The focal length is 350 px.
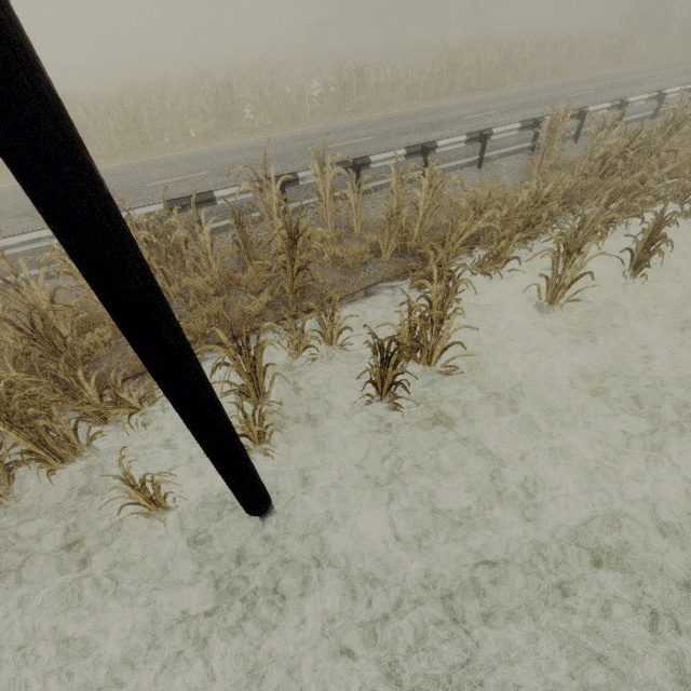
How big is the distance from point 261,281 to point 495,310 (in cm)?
443

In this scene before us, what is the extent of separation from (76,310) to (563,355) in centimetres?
829

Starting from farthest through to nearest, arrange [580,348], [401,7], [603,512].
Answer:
[401,7]
[580,348]
[603,512]

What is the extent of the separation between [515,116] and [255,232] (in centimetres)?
1195

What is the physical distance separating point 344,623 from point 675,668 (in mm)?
2869

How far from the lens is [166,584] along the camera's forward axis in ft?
11.7

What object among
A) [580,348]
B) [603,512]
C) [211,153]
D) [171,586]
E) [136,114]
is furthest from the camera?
[136,114]

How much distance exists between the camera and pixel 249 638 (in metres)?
3.23

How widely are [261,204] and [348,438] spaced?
4.49m

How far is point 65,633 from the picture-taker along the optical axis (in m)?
3.31

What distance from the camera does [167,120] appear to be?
14672 mm

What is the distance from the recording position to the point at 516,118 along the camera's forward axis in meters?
13.1

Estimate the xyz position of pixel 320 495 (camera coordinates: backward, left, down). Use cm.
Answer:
(-417, 31, 181)

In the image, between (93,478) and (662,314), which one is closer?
(93,478)

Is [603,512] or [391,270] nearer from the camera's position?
[603,512]

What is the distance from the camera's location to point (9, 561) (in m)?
3.77

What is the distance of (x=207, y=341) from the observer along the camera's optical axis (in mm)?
5570

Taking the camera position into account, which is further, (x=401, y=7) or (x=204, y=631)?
(x=401, y=7)

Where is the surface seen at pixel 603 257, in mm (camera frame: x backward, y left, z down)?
(-7785, -5802, -1983)

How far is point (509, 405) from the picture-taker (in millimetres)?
5043

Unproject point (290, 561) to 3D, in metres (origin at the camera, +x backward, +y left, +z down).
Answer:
(-3.67, 0.58, 2.30)
